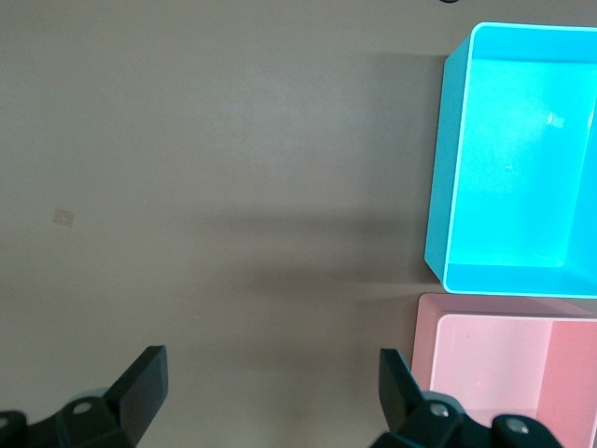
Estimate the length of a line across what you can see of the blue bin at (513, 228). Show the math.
True size ≈ 32.1 cm
Edge pixels: (510, 294), (520, 24)
Size in the image = √((520 - 510)² + (294 - 24)²) = 270 px
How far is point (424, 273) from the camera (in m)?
0.558
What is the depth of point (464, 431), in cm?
10.0
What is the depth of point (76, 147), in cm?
52.1
